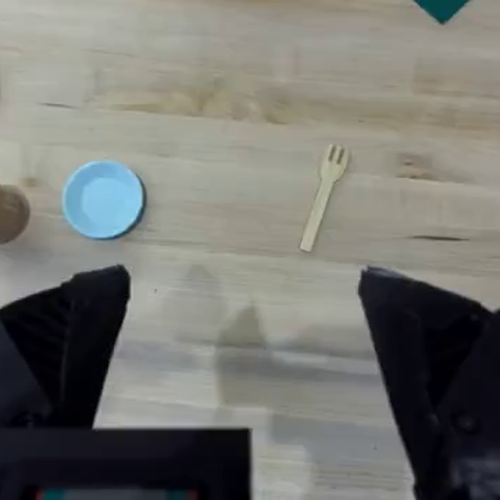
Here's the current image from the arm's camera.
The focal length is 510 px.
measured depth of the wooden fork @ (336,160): 0.503 m.
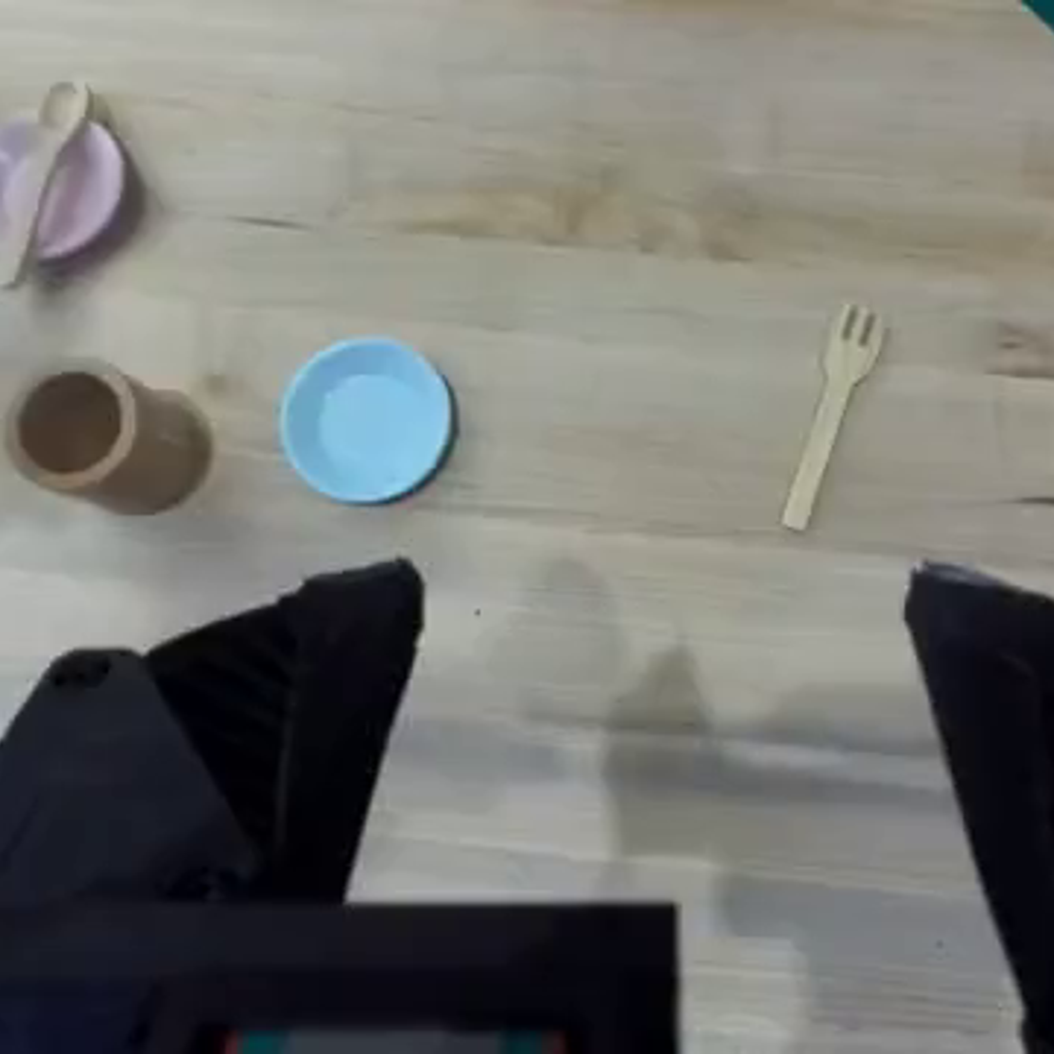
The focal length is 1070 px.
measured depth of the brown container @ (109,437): 0.485 m.
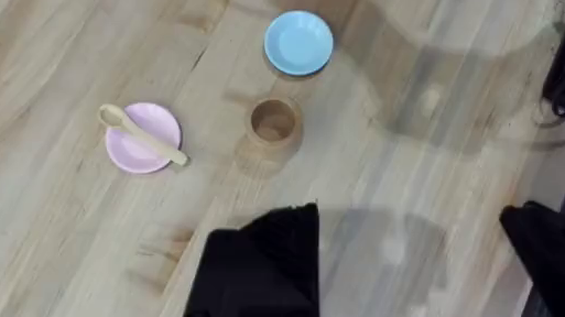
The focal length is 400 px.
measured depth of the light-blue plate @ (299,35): 0.469 m.
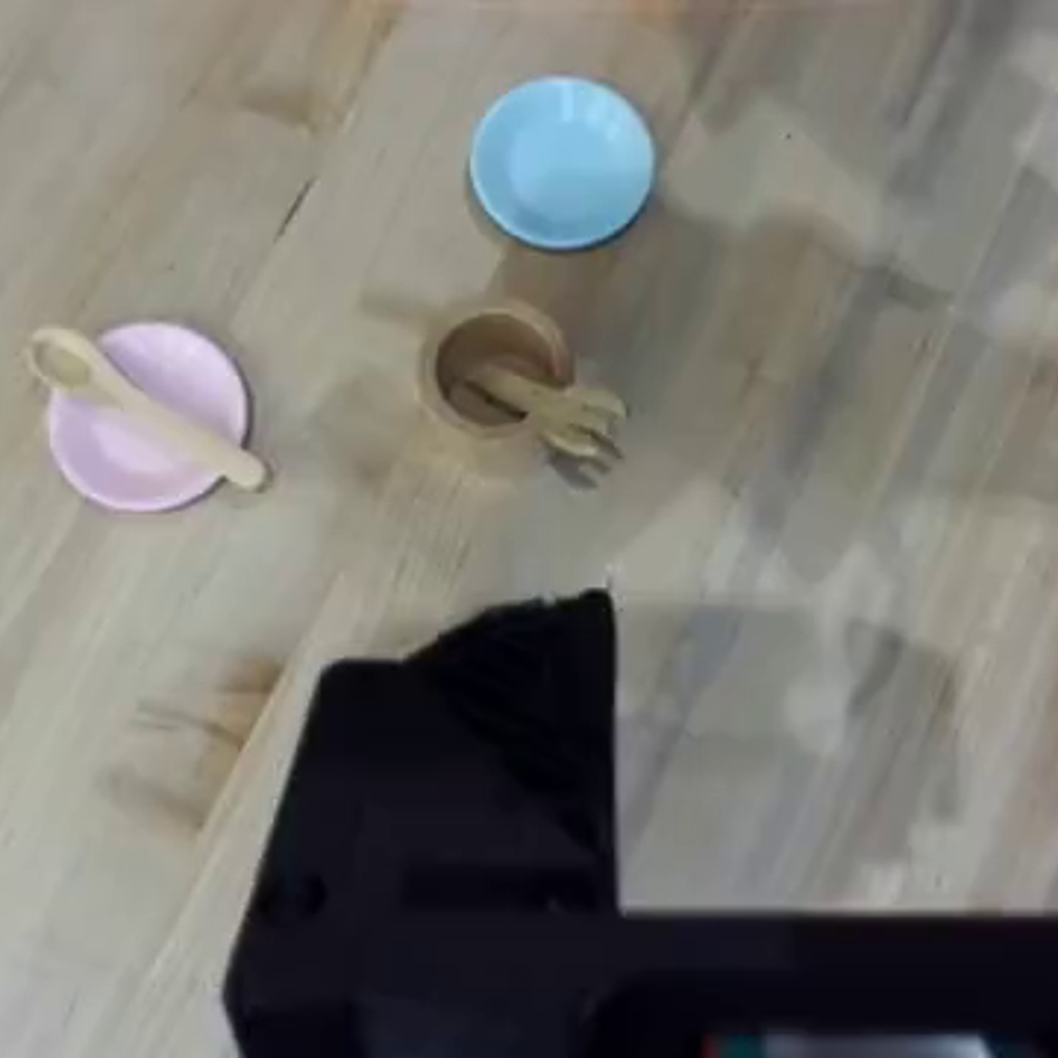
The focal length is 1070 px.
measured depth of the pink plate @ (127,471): 0.437 m.
